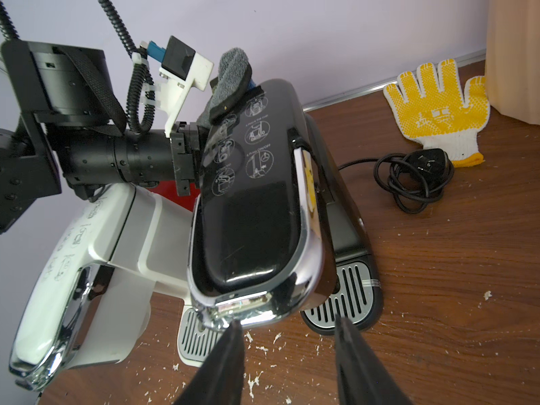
pixel (432, 384) observed depth (centimeters): 23.7
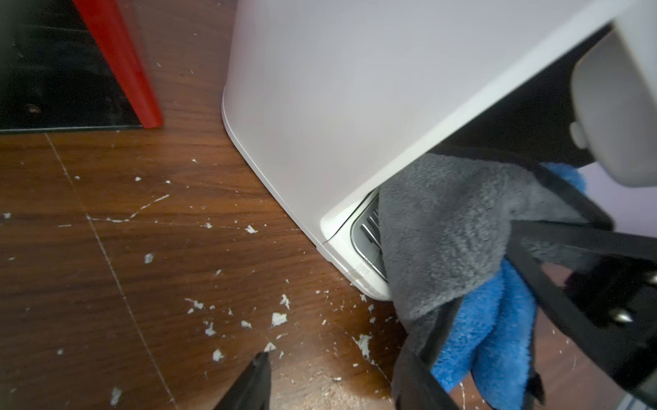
pixel (393, 166) observed depth (centimeters): 10.3
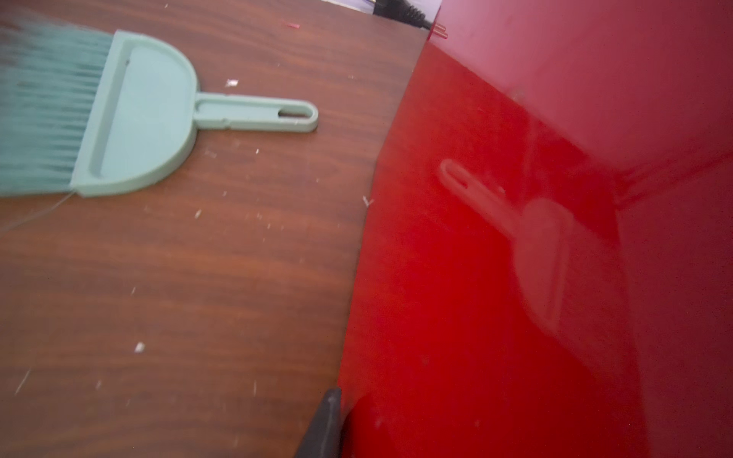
pixel (230, 400) observed depth (centimeters): 12.1
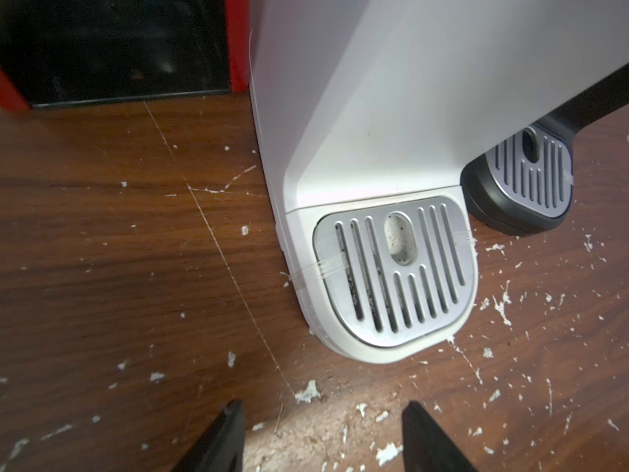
pixel (183, 34) observed depth (centimeters): 14.9
